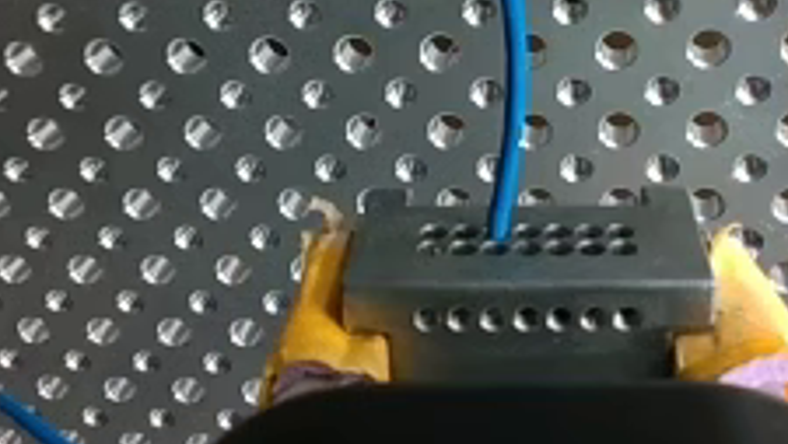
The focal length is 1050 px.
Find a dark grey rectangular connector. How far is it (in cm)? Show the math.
Location: (558, 302)
Endpoints: (344, 284), (712, 284)
Apparent size = 712 - 344 = 368 px
True size ≈ 4.1 cm
Distance = focal length · true size / apparent size = 1050 · 4.1 / 368 = 11.7 cm
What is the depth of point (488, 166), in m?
0.26
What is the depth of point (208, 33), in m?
0.24
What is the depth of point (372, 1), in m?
0.24
